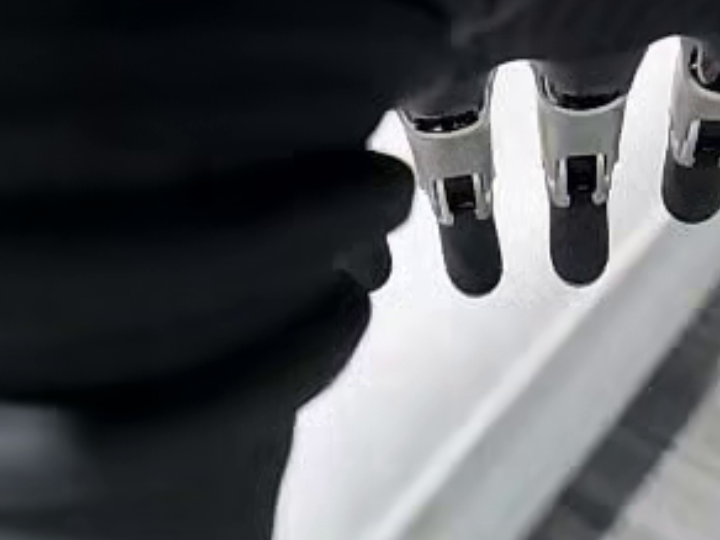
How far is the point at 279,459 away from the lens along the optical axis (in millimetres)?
79

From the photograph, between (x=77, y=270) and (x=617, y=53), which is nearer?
(x=77, y=270)

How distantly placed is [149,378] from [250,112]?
22 mm

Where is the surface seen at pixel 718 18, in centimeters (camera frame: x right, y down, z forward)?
(4.1, -2.9, 8.5)

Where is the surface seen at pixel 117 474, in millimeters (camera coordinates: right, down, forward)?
(-18, 16, 63)

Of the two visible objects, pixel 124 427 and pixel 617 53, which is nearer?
pixel 124 427

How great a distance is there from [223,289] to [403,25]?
0.03 m

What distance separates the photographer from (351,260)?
80mm

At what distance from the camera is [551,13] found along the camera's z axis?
0.08 m

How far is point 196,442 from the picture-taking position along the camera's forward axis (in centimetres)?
6.5

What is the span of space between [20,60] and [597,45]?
64 mm

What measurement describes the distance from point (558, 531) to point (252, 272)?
68.0 centimetres

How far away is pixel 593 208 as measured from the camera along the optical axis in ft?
0.58

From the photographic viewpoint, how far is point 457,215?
0.556 ft

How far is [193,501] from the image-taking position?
0.07m

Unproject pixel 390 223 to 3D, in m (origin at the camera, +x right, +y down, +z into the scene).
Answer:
(0.003, -0.004, 0.075)

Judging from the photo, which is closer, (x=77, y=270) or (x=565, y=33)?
(x=77, y=270)

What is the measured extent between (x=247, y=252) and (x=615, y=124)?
108 millimetres

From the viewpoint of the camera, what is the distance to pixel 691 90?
0.442ft

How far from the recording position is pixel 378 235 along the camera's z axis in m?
0.07
